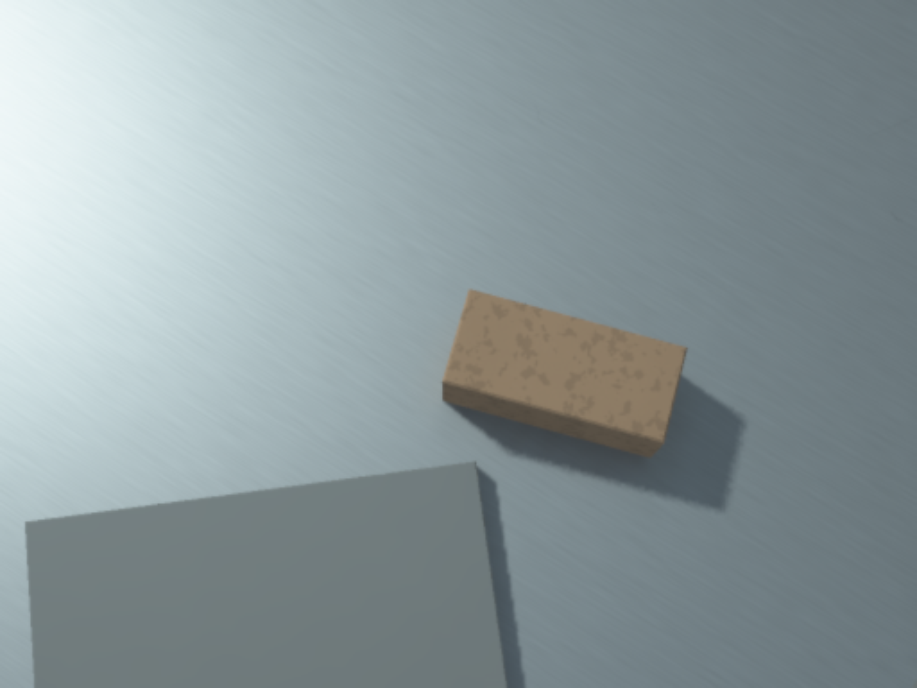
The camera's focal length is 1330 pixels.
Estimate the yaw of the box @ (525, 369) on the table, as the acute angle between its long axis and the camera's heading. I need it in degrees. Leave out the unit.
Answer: 75
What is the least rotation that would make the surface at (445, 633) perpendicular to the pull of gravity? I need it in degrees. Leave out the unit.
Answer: 0
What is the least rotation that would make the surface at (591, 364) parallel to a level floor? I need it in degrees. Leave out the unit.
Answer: 0
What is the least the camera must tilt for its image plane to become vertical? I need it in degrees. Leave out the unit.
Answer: 76
